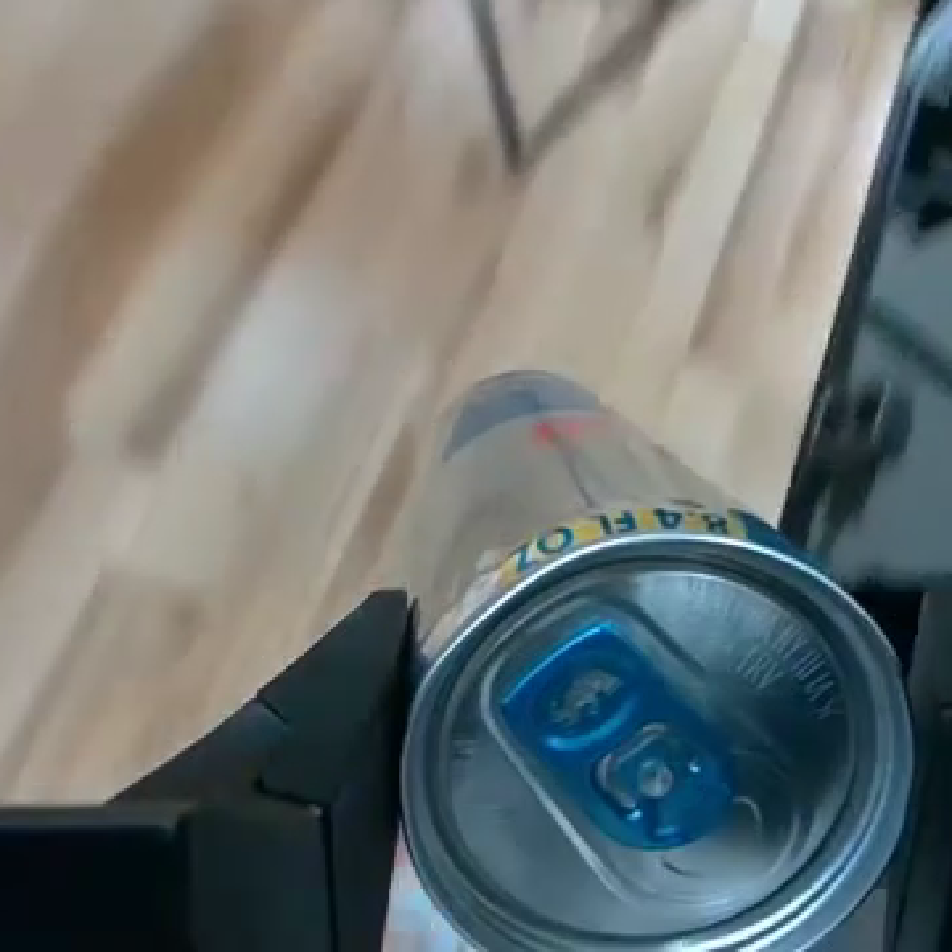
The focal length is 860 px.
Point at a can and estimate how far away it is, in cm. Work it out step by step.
Location: (654, 776)
Endpoints: (417, 660), (898, 664)
Size in pixels = sqrt((898 - 417)^2 + (664 - 660)^2) = 481 px
Real size: about 4.9 cm
Depth = focal length * real size / size in pixels = 860 * 4.9 / 481 = 8.8 cm
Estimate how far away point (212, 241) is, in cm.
39.1
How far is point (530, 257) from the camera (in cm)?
46.4
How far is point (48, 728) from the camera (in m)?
0.329
